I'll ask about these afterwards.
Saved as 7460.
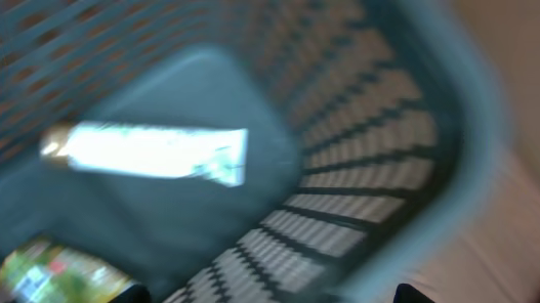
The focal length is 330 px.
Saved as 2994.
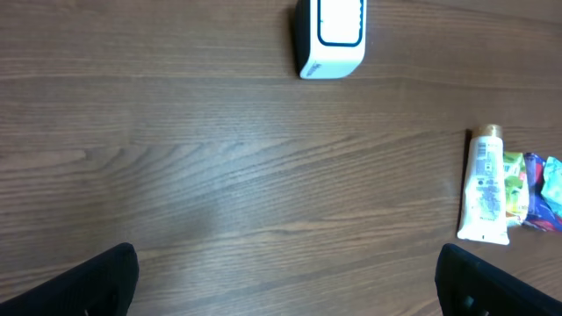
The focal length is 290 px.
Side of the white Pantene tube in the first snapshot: left.
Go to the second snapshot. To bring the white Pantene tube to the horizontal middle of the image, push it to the left.
